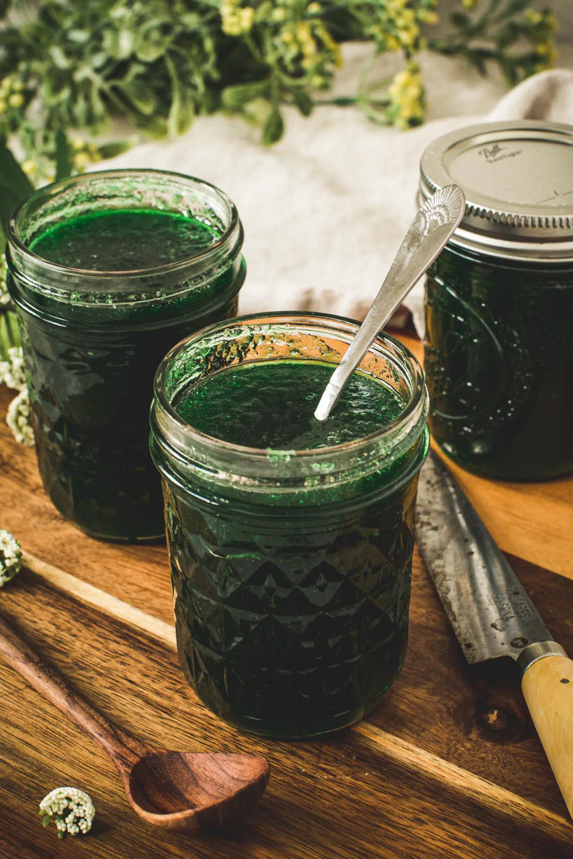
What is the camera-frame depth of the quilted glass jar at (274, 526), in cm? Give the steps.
Edges: (290, 313), (290, 739)
True size across the line of sight ≈ 10.8 cm
Size in pixels = 739 − 313 = 426 px
Focal length ≈ 1860 px
Distance from the camera = focal length × true size ÷ size in pixels = 1860 × 10.8 ÷ 426 = 47.2 cm
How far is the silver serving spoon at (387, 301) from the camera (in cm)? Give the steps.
Edges: (462, 190), (314, 413)
True size across the line of sight ≈ 6.9 cm
Size in pixels = √((462 − 314)² + (413 − 190)²) = 268 px
Distance from the camera = focal length × true size ÷ size in pixels = 1860 × 6.9 ÷ 268 = 47.9 cm
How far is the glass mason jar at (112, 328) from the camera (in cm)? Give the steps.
Edges: (126, 169), (126, 540)
True size across the line of sight ≈ 10.5 cm
Size in pixels = 540 − 169 = 371 px
Distance from the camera = focal length × true size ÷ size in pixels = 1860 × 10.5 ÷ 371 = 52.6 cm
